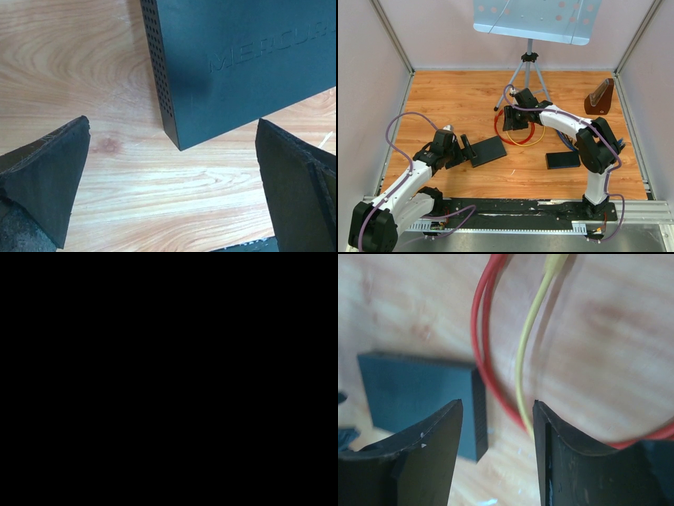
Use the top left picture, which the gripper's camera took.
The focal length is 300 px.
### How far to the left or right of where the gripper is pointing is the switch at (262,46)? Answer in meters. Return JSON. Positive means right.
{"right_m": 0.054}

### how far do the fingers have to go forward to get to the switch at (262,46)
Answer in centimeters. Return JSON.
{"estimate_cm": 5.0}

